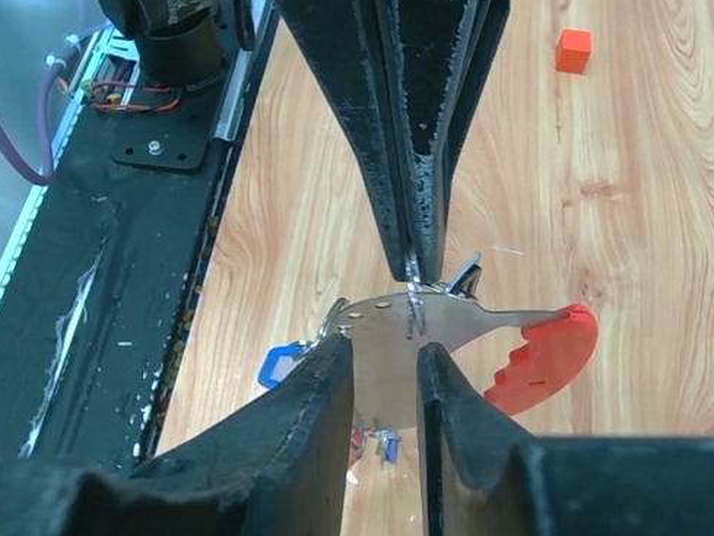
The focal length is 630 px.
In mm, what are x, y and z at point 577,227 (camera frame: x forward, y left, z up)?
(467, -169, 31)

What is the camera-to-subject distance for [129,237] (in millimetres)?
462

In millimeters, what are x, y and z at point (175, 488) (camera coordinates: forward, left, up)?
(66, 19, -23)

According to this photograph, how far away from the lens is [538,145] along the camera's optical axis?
0.503m

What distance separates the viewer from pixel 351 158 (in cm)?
49.8

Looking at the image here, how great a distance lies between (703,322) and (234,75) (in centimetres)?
41.3

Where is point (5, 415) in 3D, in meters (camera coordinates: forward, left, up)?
(0.402, 0.216, -0.091)

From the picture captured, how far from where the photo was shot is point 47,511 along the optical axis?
1.47 inches

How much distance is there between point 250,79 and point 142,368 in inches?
10.14

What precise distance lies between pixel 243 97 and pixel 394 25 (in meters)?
0.433

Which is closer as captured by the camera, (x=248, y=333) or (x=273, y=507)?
(x=273, y=507)

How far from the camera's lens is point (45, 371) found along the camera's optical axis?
1.360 feet

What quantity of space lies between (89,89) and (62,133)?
4.7cm

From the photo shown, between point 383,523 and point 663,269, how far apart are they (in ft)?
0.895

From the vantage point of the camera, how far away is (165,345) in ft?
1.399

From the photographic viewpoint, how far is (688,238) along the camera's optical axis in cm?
46.2

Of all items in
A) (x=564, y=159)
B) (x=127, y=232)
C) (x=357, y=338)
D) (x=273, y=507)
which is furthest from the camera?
(x=564, y=159)

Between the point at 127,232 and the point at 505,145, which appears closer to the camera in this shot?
the point at 127,232

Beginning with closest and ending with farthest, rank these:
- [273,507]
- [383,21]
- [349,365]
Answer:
[273,507]
[383,21]
[349,365]

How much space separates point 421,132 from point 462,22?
0.024 m

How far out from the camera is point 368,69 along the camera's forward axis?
0.399ft

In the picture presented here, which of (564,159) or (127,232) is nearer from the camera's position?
(127,232)

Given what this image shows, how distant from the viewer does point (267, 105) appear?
52.2cm
